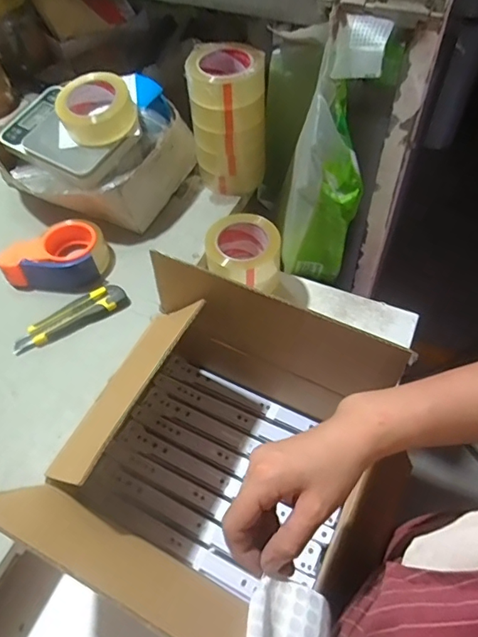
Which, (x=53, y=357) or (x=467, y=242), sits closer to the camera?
(x=53, y=357)

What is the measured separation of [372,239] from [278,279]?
0.20 metres

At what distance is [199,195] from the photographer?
2.730 feet

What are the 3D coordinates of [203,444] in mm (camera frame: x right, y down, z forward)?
(-47, 168, 647)

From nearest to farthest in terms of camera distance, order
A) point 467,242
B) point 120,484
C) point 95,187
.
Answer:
point 120,484 → point 95,187 → point 467,242

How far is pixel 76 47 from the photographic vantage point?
3.443 ft

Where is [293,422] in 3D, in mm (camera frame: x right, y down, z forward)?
(74, 142, 659)

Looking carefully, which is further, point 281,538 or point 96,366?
point 96,366

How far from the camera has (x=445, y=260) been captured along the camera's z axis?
176.4 centimetres

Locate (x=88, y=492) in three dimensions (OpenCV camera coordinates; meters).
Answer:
(-0.188, 0.217, 0.605)

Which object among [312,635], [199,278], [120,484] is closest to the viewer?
[312,635]

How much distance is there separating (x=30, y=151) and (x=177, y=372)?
417 millimetres

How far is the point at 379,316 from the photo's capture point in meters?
0.79

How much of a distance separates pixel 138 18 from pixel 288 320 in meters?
1.02

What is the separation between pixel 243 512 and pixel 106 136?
61.0cm

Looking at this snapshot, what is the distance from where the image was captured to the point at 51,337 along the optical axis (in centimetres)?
67.2

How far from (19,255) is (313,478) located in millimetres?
549

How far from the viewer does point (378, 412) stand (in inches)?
15.03

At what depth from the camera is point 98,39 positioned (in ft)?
3.45

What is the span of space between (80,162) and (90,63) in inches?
19.05

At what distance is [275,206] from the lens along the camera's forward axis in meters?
1.01

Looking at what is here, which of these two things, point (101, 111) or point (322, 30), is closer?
point (322, 30)

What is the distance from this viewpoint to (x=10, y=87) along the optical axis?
3.326 feet
